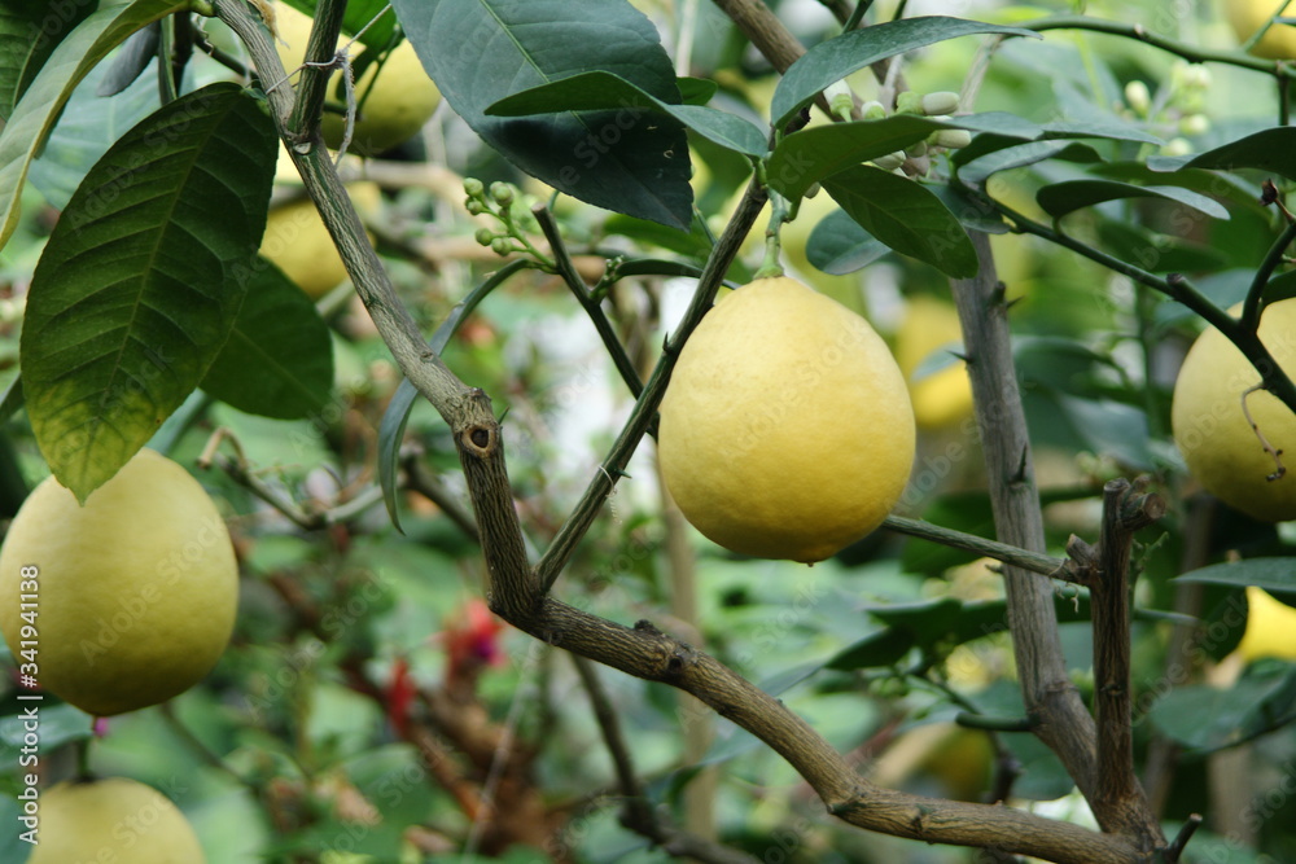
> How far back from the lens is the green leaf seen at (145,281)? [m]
The camera is 0.551 meters from the green leaf seen at (145,281).
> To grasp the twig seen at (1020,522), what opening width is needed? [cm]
My estimate is 1.4 centimeters.
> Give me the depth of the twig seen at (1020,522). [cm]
Roughly 59.5 centimeters.
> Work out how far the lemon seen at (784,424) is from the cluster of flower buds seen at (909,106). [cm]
They're about 10.6 centimeters apart.
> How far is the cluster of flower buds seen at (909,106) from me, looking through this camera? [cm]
50.9 centimeters from the camera.
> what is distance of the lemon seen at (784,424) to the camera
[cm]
47.3 centimeters, roughly.
